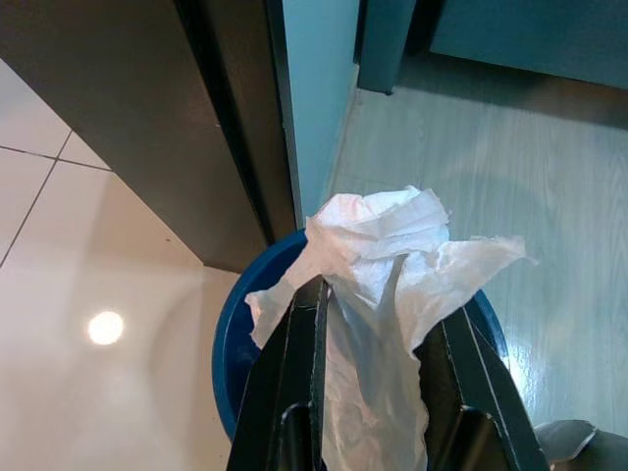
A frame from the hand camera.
In this picture, how far from the camera is point (323,316)?
Approx. 9.2cm

What's the range from the camera to point (376,169)?
Approx. 80.8cm

How far does the camera sit from point (227,415)?
Approx. 36.4cm

Would point (555,136) be more than 60cm from the camera in this shot?
Yes

how far away is point (120,354) from the camera in this shot
Approx. 67.1cm

I want to know how far point (522,275) is from the camera.
Approx. 73.2cm

What's the camera's distance to point (64,352)?
Approx. 66.9cm

